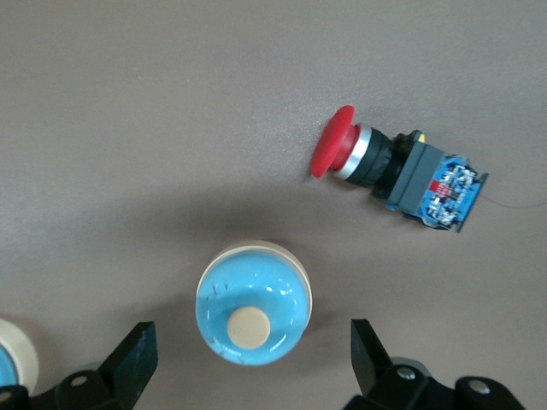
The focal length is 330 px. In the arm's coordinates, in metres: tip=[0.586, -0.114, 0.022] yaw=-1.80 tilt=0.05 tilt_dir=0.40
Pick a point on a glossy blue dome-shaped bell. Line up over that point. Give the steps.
Glossy blue dome-shaped bell: at (255, 313)
Spot straight below the gripper: (253, 326)
Error right in the picture ≈ 0.002 m
Error up in the picture ≈ 0.011 m
Picture right, in the arm's axes = (cos(yaw), sin(yaw)) = (cos(-1.80), sin(-1.80)) = (-0.227, -0.974)
Picture up, in the arm's axes = (-sin(yaw), cos(yaw)) = (0.974, -0.227)
Move = error right * picture right + error up * picture up = 0.002 * (-0.227, -0.974) + 0.011 * (0.974, -0.227) = (0.010, -0.004) m
New position = tip + move = (0.586, -0.114) + (0.010, -0.004) = (0.596, -0.118) m
Distance to move = sqrt(0.010^2 + (-0.004)^2) = 0.011 m
Lined up before the move (within 0.02 m)? 0.011 < 0.02, so yes
